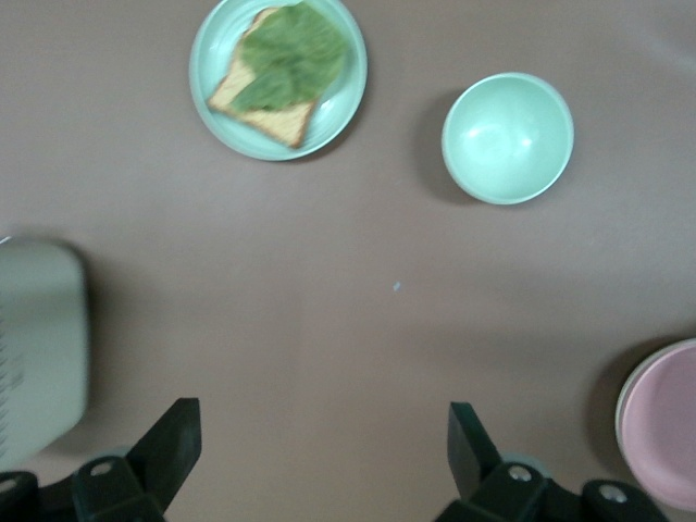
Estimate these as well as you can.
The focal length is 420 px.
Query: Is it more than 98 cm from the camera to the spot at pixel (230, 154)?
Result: No
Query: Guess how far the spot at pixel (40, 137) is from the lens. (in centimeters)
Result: 52.0 cm
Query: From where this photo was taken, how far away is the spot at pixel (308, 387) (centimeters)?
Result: 53.4 cm
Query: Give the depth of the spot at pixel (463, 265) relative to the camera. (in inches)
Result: 20.1 in
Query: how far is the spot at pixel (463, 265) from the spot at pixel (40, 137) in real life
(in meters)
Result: 0.547 m
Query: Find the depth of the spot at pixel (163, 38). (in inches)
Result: 19.8 in
